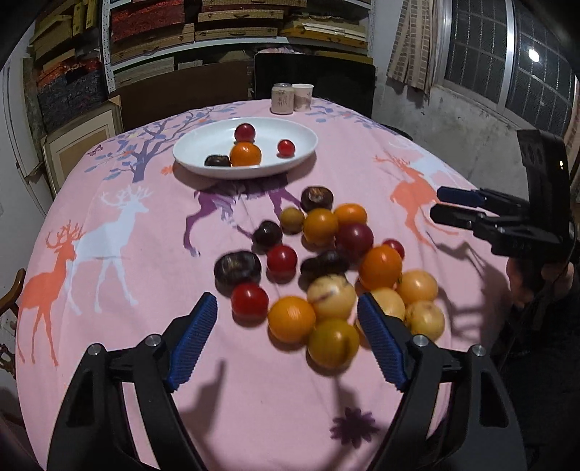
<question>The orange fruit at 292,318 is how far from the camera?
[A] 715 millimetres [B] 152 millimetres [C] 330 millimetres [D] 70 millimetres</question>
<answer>B</answer>
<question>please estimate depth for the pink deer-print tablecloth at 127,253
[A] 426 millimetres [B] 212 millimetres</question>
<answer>B</answer>
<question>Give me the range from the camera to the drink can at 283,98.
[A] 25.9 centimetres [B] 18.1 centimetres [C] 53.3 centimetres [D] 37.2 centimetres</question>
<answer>C</answer>
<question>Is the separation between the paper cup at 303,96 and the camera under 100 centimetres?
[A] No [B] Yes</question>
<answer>B</answer>
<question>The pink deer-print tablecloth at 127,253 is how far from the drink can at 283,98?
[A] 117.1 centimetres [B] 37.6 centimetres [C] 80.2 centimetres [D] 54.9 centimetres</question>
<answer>D</answer>
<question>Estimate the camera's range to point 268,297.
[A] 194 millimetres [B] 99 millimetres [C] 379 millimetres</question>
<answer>A</answer>
